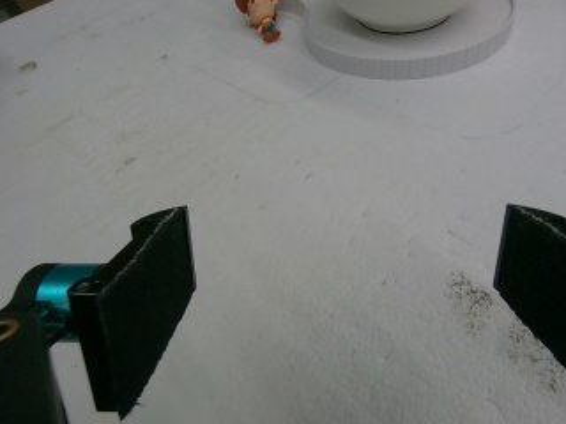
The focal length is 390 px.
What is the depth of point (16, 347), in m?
0.055
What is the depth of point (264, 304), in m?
0.174
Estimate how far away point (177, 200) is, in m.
0.225
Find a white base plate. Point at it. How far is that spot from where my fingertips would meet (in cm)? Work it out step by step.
Where the fingertips would meet: at (334, 234), depth ≈ 11.2 cm
White base plate: at (435, 52), depth ≈ 26.7 cm
Forward = object depth - fingertip depth = 26.7 - 11.2 = 15.5 cm
Right of the fingertips ≈ 8.3 cm
Down from the fingertips ≈ -11.8 cm
Total distance = √(forward² + right² + down²) = √(15.5² + 8.3² + (-11.8)²) = 21.2 cm
